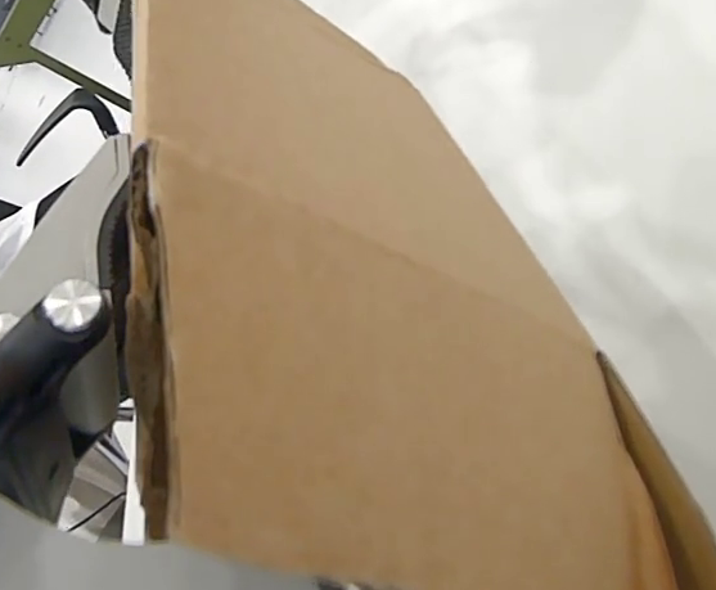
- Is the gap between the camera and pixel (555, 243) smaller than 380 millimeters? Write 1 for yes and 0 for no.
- 1
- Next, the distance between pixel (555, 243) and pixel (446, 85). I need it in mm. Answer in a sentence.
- The 3D distance between pixel (555, 243) and pixel (446, 85) comes to 108 millimeters.
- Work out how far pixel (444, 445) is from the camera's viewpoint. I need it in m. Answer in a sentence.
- Pixel (444, 445) appears at a camera distance of 0.086 meters.
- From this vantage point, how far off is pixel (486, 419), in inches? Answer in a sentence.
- Pixel (486, 419) has a depth from the camera of 3.7 inches.
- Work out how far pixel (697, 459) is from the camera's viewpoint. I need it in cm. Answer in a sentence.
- Pixel (697, 459) appears at a camera distance of 20.6 centimeters.
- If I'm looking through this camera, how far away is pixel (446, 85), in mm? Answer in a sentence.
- In camera coordinates, pixel (446, 85) has a depth of 316 millimeters.
